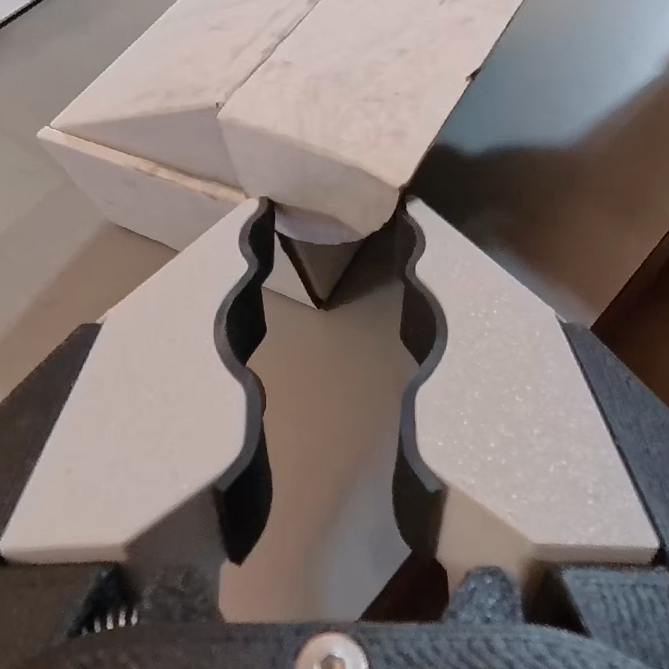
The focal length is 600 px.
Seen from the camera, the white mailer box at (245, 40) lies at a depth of 15.7 centimetres.
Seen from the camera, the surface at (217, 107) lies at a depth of 14.1 centimetres.
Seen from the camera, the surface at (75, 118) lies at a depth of 19.0 centimetres.
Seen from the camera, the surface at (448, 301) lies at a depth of 9.9 centimetres.
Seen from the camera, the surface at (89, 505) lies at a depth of 7.1 centimetres.
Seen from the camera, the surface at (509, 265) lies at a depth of 20.1 centimetres.
